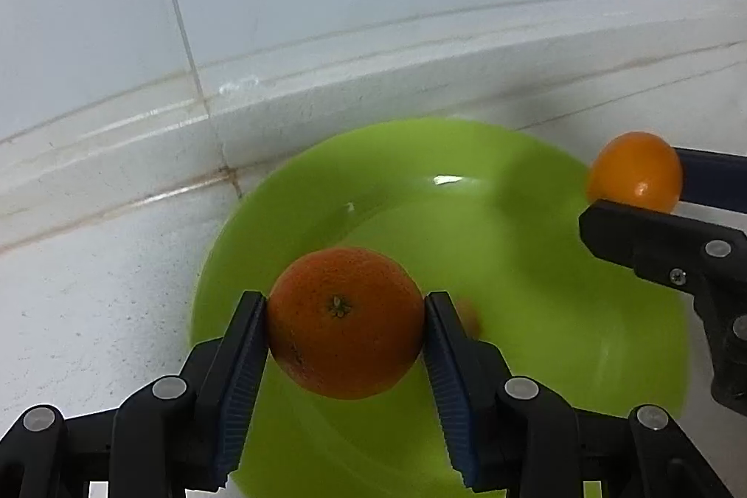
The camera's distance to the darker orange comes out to 10 cm.
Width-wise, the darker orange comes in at 4 cm.
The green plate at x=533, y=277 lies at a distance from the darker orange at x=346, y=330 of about 13 cm.
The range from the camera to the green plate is 20 cm.
